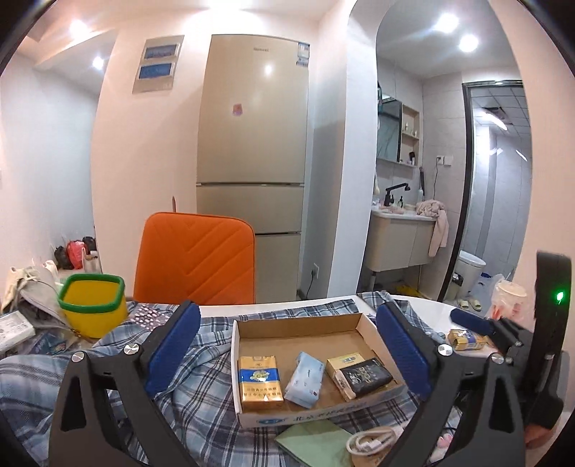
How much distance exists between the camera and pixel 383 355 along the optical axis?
1.011 ft

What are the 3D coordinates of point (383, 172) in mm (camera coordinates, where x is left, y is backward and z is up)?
(-861, -1773, 599)

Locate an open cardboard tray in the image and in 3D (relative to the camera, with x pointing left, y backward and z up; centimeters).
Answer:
(298, 327), at (-2.1, -37.3, -15.6)

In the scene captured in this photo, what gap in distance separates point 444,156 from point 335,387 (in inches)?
86.31

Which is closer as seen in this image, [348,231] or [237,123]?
[237,123]

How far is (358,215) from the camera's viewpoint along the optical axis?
51.56 inches

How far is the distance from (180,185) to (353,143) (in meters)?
1.146

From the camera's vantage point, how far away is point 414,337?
0.244 feet

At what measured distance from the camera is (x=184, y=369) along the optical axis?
25.5 centimetres

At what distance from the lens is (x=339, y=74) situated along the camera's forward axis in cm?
108.6

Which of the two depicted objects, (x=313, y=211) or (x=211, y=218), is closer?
(x=211, y=218)

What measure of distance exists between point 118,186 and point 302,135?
1.306 meters

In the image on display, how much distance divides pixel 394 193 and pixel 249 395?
2.000m

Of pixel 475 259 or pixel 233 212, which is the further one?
pixel 475 259

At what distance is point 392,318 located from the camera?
0.300 feet

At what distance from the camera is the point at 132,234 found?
1.345 m

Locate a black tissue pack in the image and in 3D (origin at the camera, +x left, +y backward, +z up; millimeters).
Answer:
(366, 375), at (-104, -234, -177)

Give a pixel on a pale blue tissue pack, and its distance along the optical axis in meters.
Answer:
(304, 378), 0.246 meters

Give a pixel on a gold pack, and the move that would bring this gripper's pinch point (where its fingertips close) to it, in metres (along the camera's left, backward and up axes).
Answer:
[259,380], offset (0.036, -0.118, -0.152)

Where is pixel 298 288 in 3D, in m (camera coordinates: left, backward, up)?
(-0.103, -1.888, -0.423)

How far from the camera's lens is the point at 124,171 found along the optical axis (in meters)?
1.201
